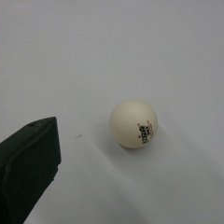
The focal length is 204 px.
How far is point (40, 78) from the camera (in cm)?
20.2
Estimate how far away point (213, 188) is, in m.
0.168
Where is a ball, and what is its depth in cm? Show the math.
Position in the image: (134, 123)
Edges: (109, 124), (157, 124)
Span in the image = 157 − 109 = 48 px
Physical span ≈ 3.7 cm
Depth = focal length × physical span ÷ span in the image = 204 × 3.7 ÷ 48 = 15.7 cm
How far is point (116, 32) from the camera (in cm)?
26.6
